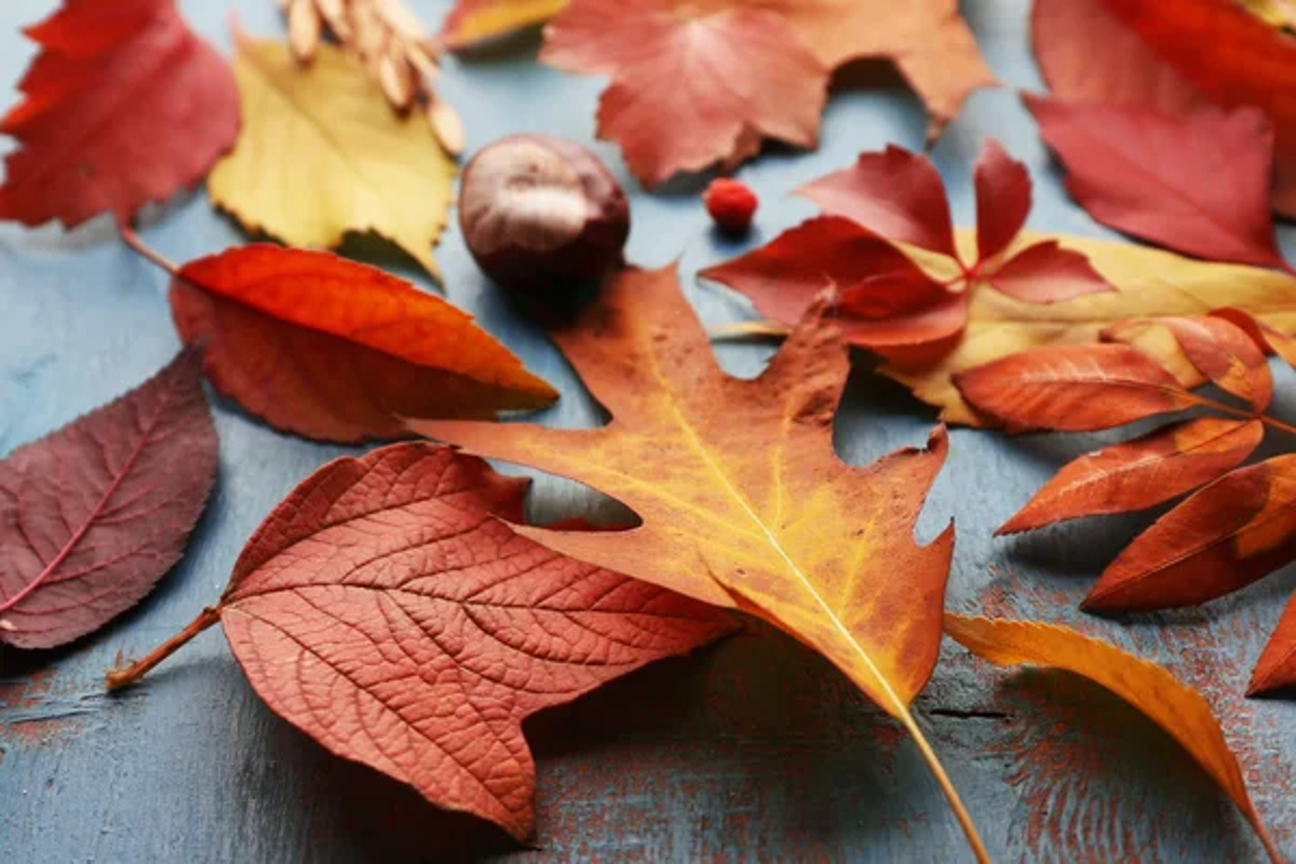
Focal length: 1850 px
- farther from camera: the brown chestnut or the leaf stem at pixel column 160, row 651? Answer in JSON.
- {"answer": "brown chestnut"}
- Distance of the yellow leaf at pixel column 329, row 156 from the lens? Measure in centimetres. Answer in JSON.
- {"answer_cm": 33.7}
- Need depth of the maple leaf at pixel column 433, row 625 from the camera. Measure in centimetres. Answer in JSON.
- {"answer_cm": 25.3}
